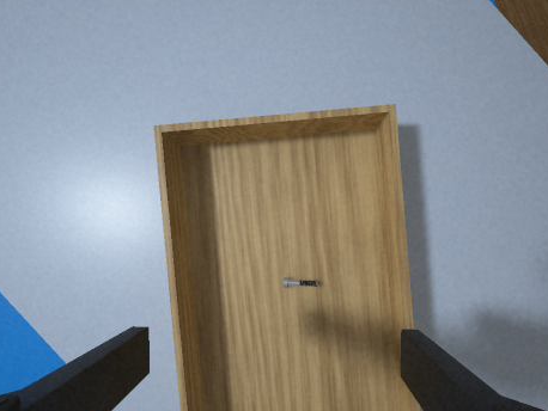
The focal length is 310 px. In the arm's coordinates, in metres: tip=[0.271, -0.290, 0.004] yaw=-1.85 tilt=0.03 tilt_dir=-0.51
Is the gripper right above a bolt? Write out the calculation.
Bolt: at (298, 282)
Going straight down, the gripper lands at: (284, 299)
Gap right in the image ≈ 0.010 m
Gap up in the image ≈ 0.014 m
Image right, in the arm's axes = (cos(yaw), sin(yaw)) = (cos(-1.85), sin(-1.85)) = (-0.276, -0.961)
Image up, in the arm's axes = (-sin(yaw), cos(yaw)) = (0.961, -0.276)
Move = gap right · image right + gap up · image up = 0.010 · (-0.276, -0.961) + 0.014 · (0.961, -0.276) = (0.011, -0.013) m
Target = tip + move = (0.271, -0.290) + (0.011, -0.013) = (0.282, -0.303) m
Distance to move = √(0.011² + (-0.013)²) = 0.017 m
Lined up (within 0.02 m)? 0.017 < 0.02, so yes
